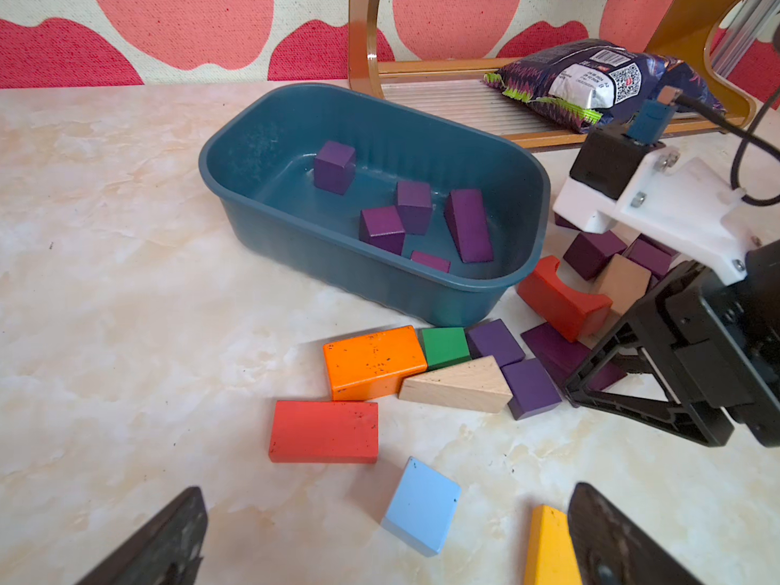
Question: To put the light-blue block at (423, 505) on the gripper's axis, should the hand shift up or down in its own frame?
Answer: Down.

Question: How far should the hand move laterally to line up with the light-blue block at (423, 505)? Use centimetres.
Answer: Right by 1.9 cm.

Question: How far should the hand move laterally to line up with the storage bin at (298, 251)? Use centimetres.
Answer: Left by 5.9 cm.

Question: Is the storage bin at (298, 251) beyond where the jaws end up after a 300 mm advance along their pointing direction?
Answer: No.

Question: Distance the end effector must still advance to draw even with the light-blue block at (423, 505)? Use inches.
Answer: ~1.9 in.

